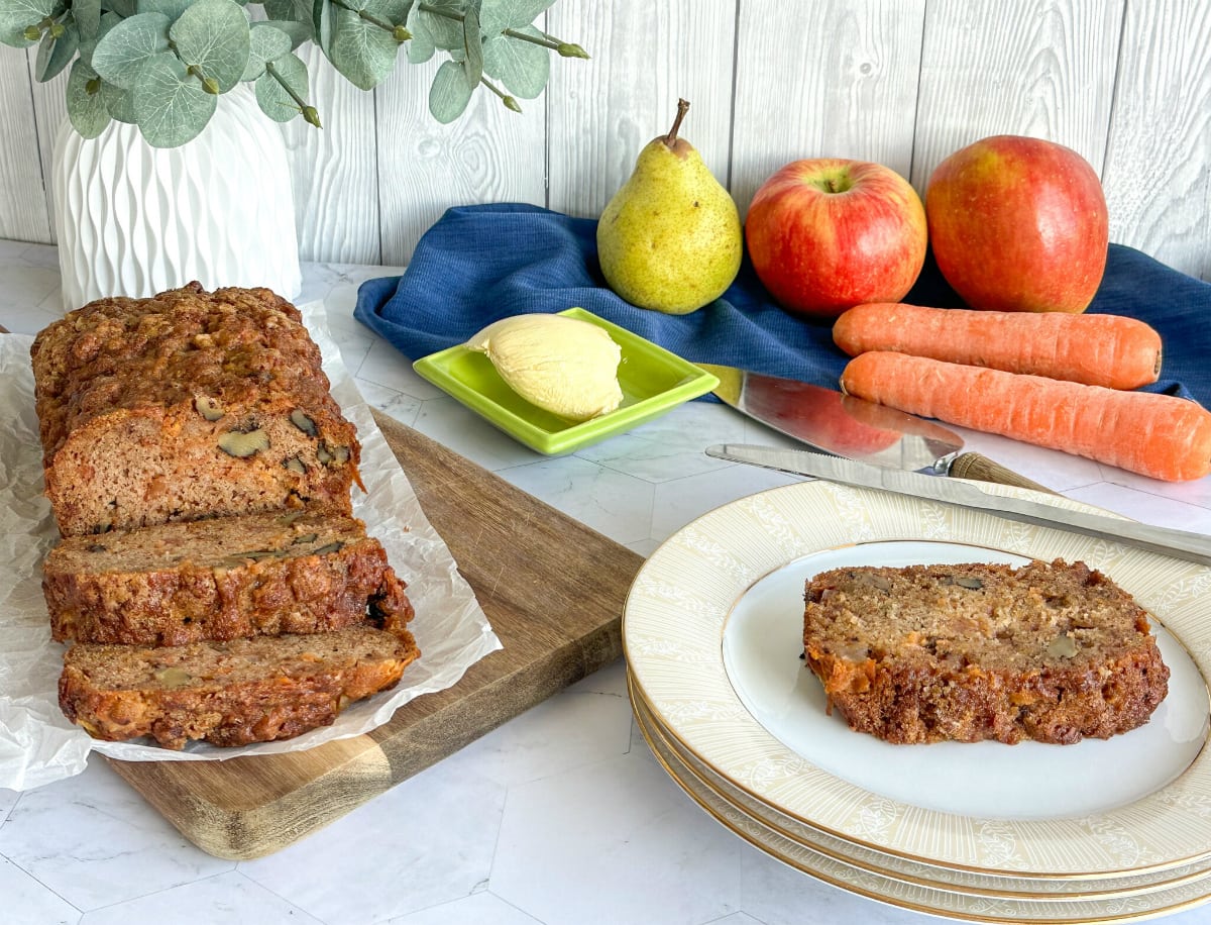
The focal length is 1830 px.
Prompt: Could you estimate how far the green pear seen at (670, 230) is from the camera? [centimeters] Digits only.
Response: 75.3

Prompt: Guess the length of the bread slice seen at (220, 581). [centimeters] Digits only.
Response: 10.5

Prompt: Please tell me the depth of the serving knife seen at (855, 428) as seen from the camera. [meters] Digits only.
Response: 0.685

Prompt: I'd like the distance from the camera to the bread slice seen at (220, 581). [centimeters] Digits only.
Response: 54.4

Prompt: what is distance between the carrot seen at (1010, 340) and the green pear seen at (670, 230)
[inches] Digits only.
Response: 5.7

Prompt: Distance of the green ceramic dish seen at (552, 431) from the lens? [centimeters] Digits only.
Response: 67.6

